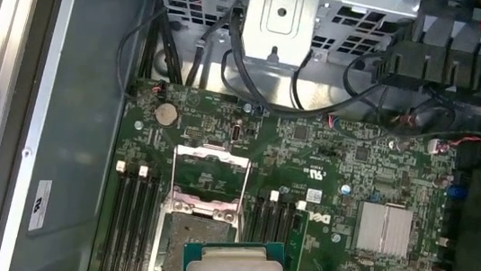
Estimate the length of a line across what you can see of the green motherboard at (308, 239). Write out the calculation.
Real size ≈ 30.1 cm
Edges: (105, 198), (434, 265)
Apparent size = √((434 - 105)² + (265 - 198)²) = 336 px
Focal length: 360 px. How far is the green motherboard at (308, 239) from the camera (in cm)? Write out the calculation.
Depth = focal length × real size / apparent size = 360 × 30.1 / 336 = 32.2 cm
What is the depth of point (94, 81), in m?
0.251
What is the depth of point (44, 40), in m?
0.181
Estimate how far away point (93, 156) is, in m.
0.282
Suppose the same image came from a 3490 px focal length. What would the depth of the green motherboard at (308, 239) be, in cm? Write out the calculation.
Depth = focal length × real size / apparent size = 3490 × 30.1 / 336 = 312.6 cm
